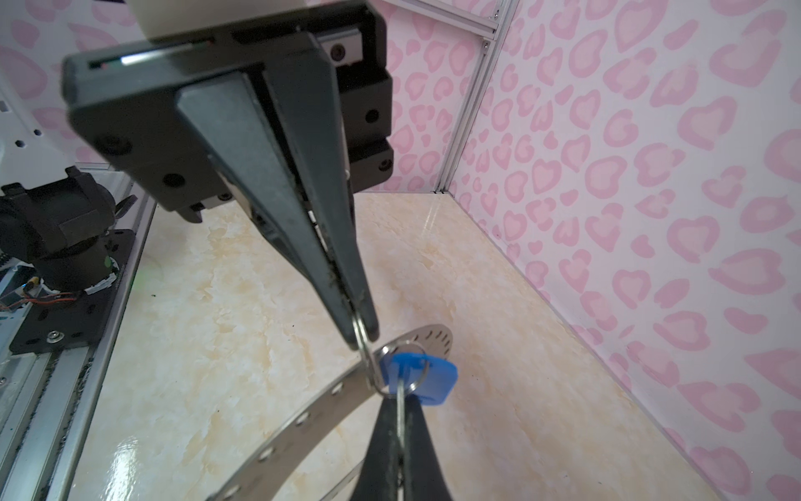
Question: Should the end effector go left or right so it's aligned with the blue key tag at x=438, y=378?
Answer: I'm going with right.

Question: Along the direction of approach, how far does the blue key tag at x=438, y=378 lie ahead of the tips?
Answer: 0.016 m forward.

